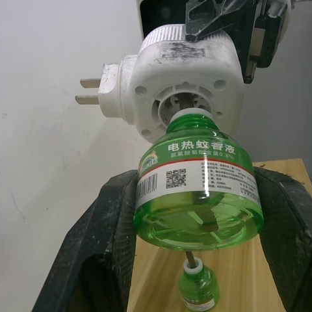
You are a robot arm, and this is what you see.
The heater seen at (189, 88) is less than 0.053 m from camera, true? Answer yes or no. No
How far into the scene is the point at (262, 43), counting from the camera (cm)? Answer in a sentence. The depth of the point at (262, 43) is 12.9 cm.
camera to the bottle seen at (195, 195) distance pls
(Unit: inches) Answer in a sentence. The bottle seen at (195, 195) lies at roughly 2.7 in from the camera.
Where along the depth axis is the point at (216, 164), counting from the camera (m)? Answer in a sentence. The point at (216, 164) is at a depth of 0.074 m.
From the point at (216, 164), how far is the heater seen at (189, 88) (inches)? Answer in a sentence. The point at (216, 164) and the heater seen at (189, 88) are 1.7 in apart.
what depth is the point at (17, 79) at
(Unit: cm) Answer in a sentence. In camera coordinates, the point at (17, 79) has a depth of 31.6 cm.
